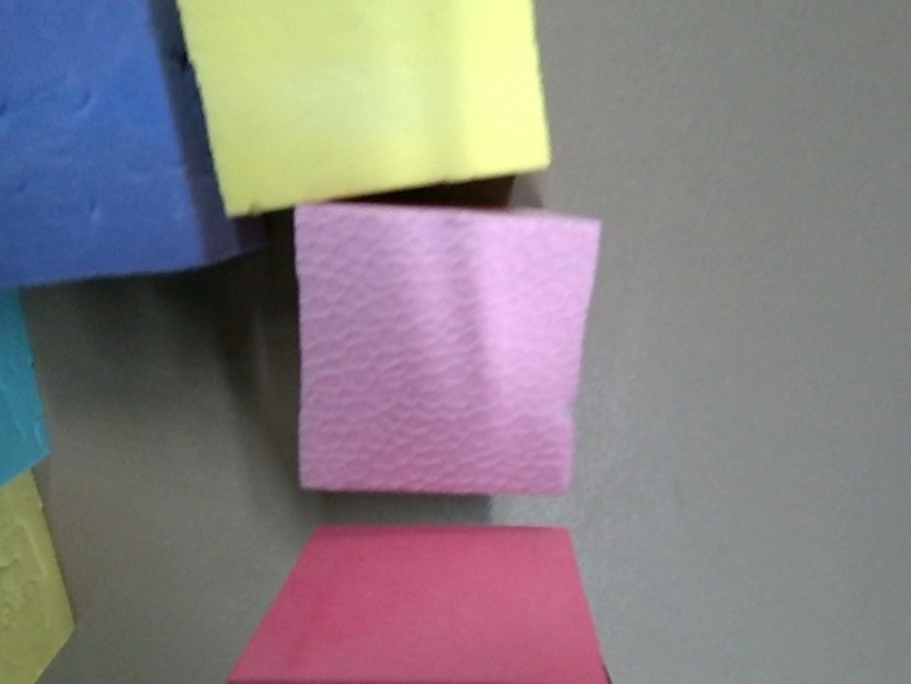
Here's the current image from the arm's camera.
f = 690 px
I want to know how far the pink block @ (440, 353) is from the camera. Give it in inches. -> That's 5.5 inches.
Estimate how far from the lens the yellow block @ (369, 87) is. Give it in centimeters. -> It's roughly 12.6 centimeters from the lens.
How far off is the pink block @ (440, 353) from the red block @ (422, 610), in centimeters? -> Approximately 5.1 centimeters.
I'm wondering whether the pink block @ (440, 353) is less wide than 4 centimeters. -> nope
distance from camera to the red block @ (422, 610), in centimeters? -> Approximately 13.1 centimeters.
